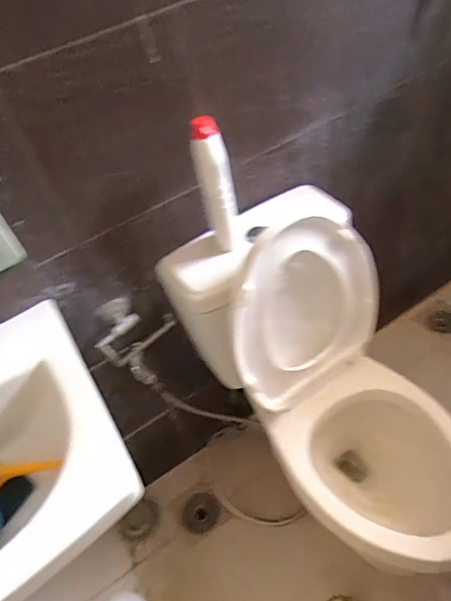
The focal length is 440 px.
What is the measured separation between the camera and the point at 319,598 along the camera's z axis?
3.762ft

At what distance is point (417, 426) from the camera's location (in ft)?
3.534

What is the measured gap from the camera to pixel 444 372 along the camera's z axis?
5.345 ft

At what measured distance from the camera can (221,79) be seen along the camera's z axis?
2.717ft

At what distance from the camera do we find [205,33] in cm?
71.8

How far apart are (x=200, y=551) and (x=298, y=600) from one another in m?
0.283

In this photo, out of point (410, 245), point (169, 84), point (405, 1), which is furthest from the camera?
point (410, 245)

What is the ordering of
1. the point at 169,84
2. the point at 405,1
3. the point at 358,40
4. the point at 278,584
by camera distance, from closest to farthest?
the point at 169,84
the point at 405,1
the point at 358,40
the point at 278,584

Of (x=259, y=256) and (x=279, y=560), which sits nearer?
(x=259, y=256)

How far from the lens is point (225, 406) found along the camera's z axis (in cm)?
121.3

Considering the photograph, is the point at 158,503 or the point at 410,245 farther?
the point at 410,245

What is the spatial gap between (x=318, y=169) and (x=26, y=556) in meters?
1.052

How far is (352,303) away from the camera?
0.977 m

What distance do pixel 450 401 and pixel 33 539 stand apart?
1474mm

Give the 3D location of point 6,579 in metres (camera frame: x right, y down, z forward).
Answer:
(-0.259, 0.330, 0.519)

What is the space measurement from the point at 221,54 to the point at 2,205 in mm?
448

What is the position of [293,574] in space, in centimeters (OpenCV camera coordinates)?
(18.5, 74.0, 118.5)

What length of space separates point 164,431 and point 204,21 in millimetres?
1137

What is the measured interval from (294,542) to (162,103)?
1.154 meters

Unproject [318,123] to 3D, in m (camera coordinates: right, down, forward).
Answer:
(0.217, -0.414, 1.029)

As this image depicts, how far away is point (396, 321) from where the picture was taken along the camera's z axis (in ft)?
5.785

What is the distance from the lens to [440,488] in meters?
1.017
